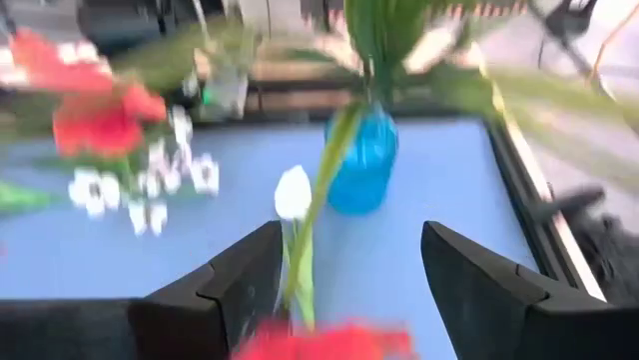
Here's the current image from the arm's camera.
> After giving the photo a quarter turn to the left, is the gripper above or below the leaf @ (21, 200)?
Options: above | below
above
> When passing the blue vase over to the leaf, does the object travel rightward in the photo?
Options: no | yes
no
